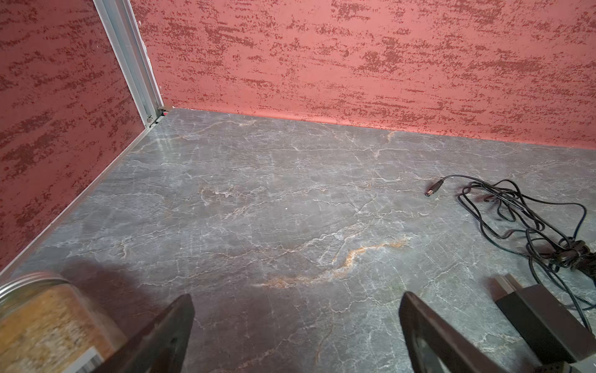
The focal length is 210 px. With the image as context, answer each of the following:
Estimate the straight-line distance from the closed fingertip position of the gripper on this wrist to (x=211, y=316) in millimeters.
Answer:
117

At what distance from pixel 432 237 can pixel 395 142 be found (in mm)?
198

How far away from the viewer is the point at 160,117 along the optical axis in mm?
433

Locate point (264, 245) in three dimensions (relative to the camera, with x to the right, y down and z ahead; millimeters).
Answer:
(-33, 60, 224)

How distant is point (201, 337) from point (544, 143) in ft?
2.358

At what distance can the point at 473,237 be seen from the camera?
10.03 inches

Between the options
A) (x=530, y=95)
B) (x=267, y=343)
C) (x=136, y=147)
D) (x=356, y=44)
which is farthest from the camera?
(x=530, y=95)

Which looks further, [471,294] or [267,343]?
[471,294]

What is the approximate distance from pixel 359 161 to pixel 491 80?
0.298m

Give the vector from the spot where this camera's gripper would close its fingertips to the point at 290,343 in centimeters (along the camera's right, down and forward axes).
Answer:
(-0.4, 6.6, 7.2)

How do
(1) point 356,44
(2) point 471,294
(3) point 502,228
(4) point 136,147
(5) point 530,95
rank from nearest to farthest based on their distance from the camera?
1. (2) point 471,294
2. (3) point 502,228
3. (4) point 136,147
4. (1) point 356,44
5. (5) point 530,95

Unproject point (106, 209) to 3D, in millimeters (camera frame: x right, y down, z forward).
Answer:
(-214, 25, 236)

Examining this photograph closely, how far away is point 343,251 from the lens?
22.7 centimetres

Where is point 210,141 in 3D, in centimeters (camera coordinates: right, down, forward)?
(-14.0, -6.6, 34.5)

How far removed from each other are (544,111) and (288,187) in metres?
0.545

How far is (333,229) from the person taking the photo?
9.66 inches

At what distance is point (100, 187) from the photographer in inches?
10.11

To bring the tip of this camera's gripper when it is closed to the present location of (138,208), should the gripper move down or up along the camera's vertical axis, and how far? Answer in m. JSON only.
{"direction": "up", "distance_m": 0.026}

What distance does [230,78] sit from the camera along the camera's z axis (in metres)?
0.402

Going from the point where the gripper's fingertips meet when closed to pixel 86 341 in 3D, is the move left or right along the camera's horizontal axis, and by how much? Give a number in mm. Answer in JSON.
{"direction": "left", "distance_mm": 116}

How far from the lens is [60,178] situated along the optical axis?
0.914 feet

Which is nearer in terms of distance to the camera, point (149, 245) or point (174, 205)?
point (149, 245)

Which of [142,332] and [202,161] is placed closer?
[142,332]

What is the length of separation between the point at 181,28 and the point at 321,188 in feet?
1.133

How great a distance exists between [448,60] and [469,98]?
9.4 centimetres

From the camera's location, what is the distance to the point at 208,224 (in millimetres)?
235

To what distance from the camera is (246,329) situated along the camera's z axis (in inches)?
6.69
